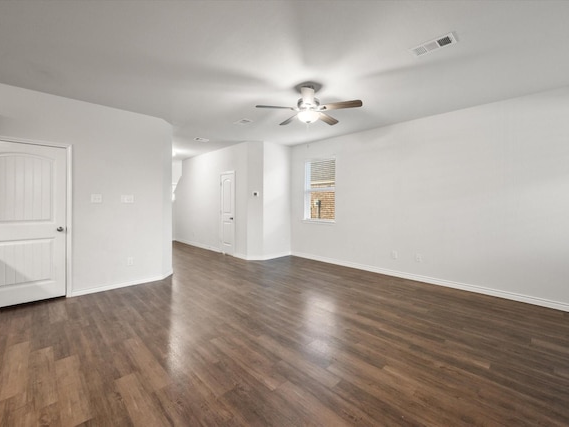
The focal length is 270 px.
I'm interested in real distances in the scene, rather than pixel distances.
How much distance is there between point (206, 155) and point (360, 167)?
14.2 feet

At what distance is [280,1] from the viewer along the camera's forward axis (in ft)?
6.15

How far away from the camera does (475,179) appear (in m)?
3.84

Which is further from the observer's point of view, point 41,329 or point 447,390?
point 41,329

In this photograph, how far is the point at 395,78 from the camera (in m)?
2.96

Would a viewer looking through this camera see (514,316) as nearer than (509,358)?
No

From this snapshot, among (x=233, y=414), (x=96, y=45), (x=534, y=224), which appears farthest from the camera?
(x=534, y=224)

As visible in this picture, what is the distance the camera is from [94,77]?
2991 mm

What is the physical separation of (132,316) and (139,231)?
1593 mm

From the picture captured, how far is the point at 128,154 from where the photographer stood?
4106mm

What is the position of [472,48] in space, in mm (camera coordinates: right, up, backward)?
(1695, 1485, -2387)

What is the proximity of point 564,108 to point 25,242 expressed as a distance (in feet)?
22.2

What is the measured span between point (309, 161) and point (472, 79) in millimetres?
3558

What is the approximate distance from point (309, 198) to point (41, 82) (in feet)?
15.7

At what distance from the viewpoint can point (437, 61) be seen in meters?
2.61

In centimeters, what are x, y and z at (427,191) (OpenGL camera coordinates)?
(233, 36, -432)

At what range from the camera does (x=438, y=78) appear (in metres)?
2.96

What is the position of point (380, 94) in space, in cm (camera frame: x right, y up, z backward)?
(123, 151, -340)

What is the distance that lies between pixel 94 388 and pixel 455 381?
2534mm

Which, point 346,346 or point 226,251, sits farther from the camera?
point 226,251

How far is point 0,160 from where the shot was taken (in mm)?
3229

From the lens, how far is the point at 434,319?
2.95 meters

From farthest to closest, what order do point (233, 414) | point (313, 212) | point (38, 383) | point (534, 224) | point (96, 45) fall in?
point (313, 212), point (534, 224), point (96, 45), point (38, 383), point (233, 414)
